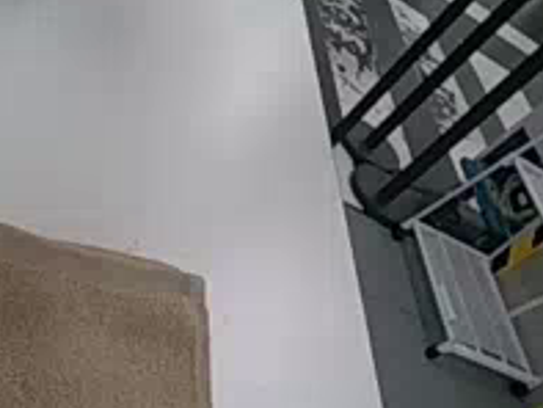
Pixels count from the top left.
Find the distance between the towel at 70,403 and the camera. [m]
0.28 meters
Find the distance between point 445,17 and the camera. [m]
2.11 meters
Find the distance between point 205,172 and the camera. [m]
0.49 meters
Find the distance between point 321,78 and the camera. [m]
2.92 meters
